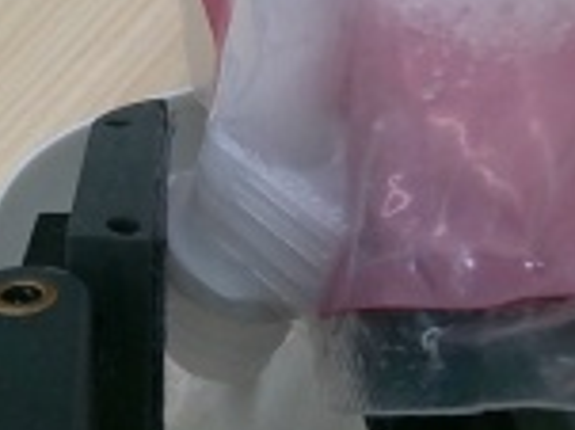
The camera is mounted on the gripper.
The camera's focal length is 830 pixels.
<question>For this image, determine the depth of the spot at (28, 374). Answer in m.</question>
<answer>0.06 meters</answer>
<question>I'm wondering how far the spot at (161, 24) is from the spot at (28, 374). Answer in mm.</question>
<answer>251 millimeters</answer>
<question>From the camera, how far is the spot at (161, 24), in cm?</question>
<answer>30 centimeters</answer>
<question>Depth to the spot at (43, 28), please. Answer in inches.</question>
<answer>12 inches</answer>
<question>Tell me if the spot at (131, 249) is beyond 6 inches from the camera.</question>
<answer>No</answer>
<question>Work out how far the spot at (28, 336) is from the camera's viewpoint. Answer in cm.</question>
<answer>7 centimeters</answer>
